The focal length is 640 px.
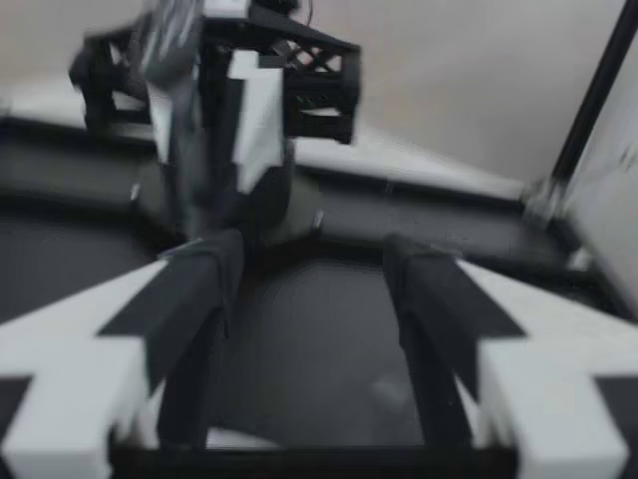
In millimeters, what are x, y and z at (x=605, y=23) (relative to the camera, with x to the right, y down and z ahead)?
(351, -273, 768)

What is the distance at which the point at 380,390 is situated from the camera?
51.6 cm

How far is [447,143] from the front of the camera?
908mm

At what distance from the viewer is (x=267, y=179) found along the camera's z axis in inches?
23.60

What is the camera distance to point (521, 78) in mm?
827

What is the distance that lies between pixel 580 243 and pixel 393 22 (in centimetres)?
36.8

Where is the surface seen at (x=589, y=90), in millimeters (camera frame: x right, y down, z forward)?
(340, -197, 789)

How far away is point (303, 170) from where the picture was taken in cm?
82.0

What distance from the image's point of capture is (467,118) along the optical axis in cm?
87.9

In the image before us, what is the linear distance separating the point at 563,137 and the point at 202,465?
2.876 feet

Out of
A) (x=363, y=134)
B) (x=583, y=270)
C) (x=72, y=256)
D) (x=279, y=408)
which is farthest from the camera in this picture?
(x=363, y=134)

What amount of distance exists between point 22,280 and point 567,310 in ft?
1.763

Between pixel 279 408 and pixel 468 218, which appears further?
pixel 468 218

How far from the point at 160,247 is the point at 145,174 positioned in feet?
0.313

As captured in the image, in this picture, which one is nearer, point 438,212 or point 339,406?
point 339,406

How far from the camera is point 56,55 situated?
2.540ft

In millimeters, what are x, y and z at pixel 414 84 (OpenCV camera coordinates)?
(135, -226, 873)

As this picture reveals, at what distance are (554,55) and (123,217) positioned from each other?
563 millimetres

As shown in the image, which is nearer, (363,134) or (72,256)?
(72,256)

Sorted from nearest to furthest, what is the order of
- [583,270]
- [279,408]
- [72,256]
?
1. [279,408]
2. [72,256]
3. [583,270]

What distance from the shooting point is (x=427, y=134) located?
91.0cm

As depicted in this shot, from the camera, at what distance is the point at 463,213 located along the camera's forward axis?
82.5cm

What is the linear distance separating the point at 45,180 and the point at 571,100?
64.5 cm
